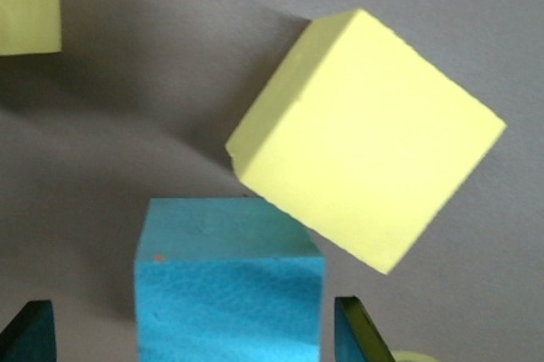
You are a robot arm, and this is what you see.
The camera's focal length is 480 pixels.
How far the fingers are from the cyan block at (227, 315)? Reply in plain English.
Around 0.9in to the cyan block at (227, 315).
